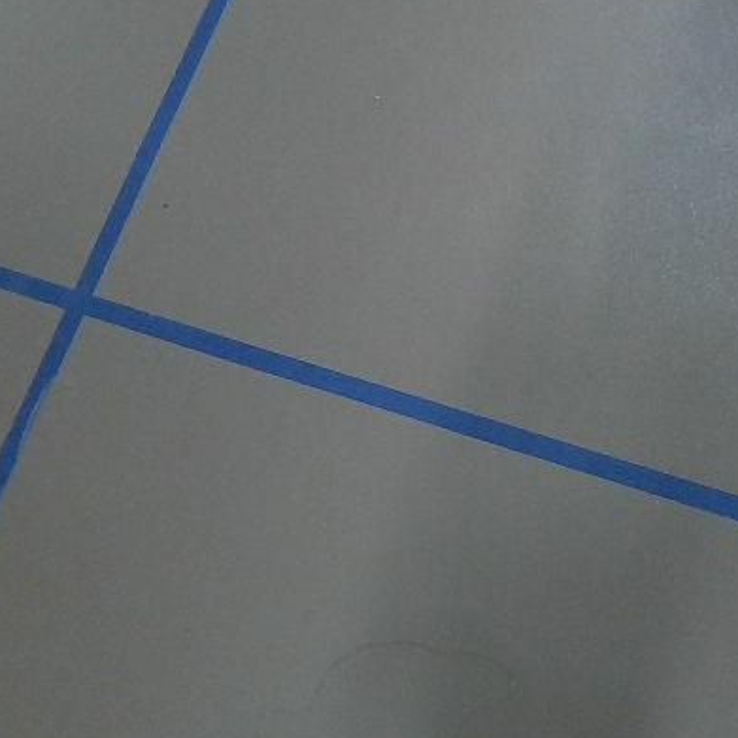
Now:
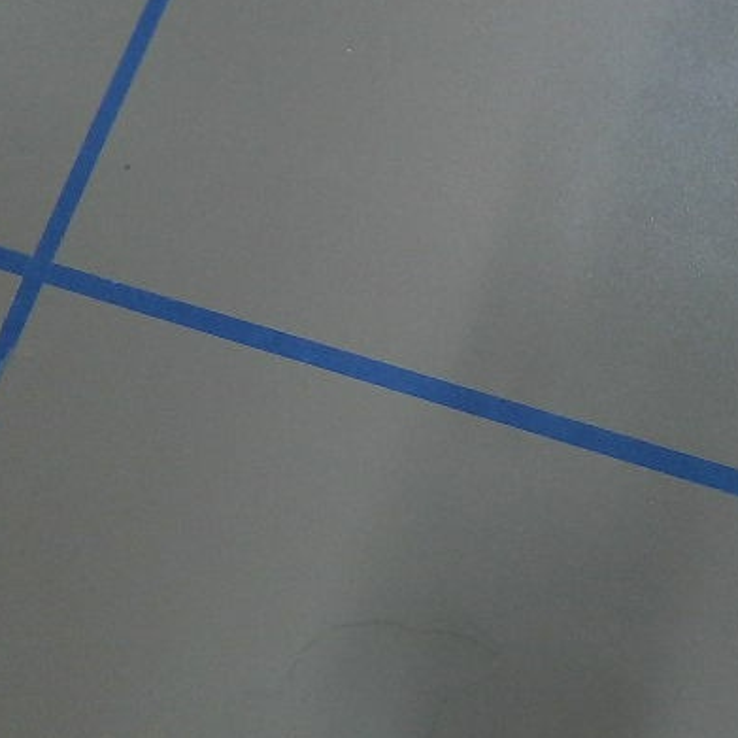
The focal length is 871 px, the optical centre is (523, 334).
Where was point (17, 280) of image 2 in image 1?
[59, 312]
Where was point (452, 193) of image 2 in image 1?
[473, 232]
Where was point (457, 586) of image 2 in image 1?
[477, 608]
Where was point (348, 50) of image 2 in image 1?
[376, 96]
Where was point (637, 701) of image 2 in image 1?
[648, 721]
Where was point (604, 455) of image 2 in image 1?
[618, 484]
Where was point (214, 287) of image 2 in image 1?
[246, 320]
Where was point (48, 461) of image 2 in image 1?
[86, 485]
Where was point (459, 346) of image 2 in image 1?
[480, 378]
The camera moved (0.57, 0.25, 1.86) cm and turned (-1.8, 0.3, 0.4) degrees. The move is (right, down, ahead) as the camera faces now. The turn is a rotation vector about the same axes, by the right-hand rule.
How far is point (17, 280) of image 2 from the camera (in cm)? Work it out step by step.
Same point in image 1: (59, 312)
Lens distortion: small
With the camera's turn undone = (59, 312) rotated by (1.8, -0.3, -0.4) degrees = (52, 288)
Parallax in x = 52 − 17 = 35 px
Pixels from centre = 52 − 523 = -471 px
Depth = (focal length × move right − pixels from centre × move ahead) / parallax = (871 × 0.57 − (-471) × 1.86) / 35 = (496.47 − (-876.06)) / 35 = 1372.53 / 35 = 39.2 cm
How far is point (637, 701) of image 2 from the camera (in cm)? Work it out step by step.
Same point in image 1: (648, 721)
Lens distortion: small
With the camera's turn undone = (648, 721) rotated by (1.8, -0.3, -0.4) degrees = (644, 688)
Parallax in y = 688 − 701 = -13 px
Pixels from centre = 688 − 334 = 354 px
Depth = (focal length × move down − pixels from centre × move ahead) / parallax = (871 × 0.25 − 354 × 1.86) / (-13) = (217.75 − 658.44) / (-13) = -440.69 / (-13) = 33.9 cm
